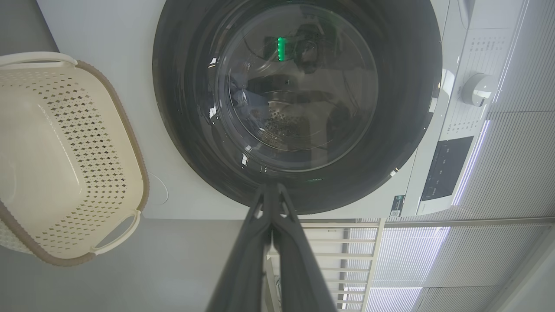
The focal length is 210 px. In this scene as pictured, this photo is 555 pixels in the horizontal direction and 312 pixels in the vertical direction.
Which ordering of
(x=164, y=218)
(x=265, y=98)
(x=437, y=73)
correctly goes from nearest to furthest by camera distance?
(x=437, y=73) < (x=265, y=98) < (x=164, y=218)

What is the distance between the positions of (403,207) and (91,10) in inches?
29.09

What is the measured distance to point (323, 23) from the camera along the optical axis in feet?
1.121

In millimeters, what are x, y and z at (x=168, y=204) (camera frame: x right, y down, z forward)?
(-298, 98, 558)

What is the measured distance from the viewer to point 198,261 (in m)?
0.934

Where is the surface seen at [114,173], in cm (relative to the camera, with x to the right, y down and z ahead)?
(-36.0, 1.2, 44.7)

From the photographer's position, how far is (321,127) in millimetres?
426

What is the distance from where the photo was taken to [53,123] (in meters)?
0.391

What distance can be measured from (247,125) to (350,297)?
2.681 meters

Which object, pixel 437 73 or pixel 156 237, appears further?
pixel 156 237

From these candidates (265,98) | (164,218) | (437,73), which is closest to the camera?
(437,73)

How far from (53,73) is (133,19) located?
0.156 metres

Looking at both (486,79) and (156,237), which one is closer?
(486,79)

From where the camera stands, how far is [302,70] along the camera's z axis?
382 millimetres

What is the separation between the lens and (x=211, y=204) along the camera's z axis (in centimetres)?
54.3

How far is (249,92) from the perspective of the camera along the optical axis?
409 mm

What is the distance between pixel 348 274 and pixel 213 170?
222.3 centimetres

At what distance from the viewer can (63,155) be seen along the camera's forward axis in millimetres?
414

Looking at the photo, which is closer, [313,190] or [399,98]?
[399,98]

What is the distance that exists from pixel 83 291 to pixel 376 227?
72.60 inches

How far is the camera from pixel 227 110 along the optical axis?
42.4cm

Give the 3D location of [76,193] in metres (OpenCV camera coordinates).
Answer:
(-0.440, 0.056, 0.435)

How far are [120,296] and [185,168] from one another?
388mm
